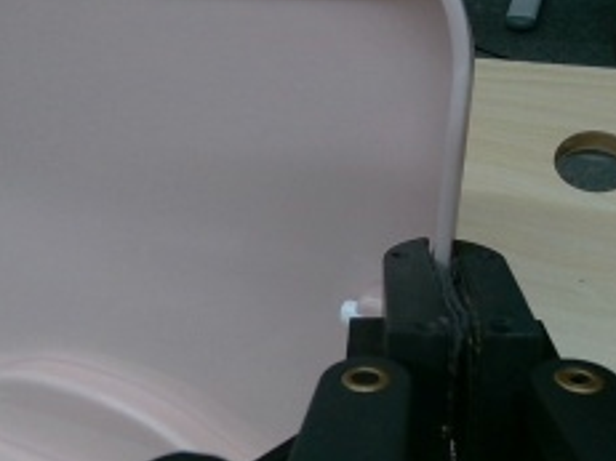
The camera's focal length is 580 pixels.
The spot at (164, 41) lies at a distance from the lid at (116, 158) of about 0.041 m.
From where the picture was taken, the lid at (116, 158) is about 0.195 m away.
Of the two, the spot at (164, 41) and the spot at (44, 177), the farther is the spot at (44, 177).
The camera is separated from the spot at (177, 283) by 0.190 m.
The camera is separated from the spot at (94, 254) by 0.202 m.
